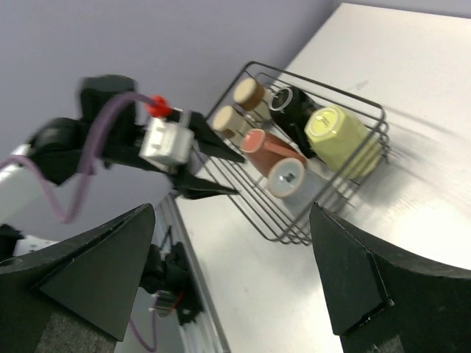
The gripper needs to line up with the mug at pixel (x=263, y=148); what side-to-side move does that take? (in millimeters) A rough figure will do. Answer in a sentence. The horizontal offset in the image from the tool tip to the mug at pixel (x=263, y=148) is 42 millimetres to the right.
How far would my fingertips travel in a straight line to get to the black cup? (in millimeters) A rough figure will do. Answer in a sentence. Distance from the claw tips to the black cup is estimated at 380 millimetres.
gripper pushed 600 millimetres where it points... still short of the mug at pixel (x=263, y=148)? Return a boolean. false
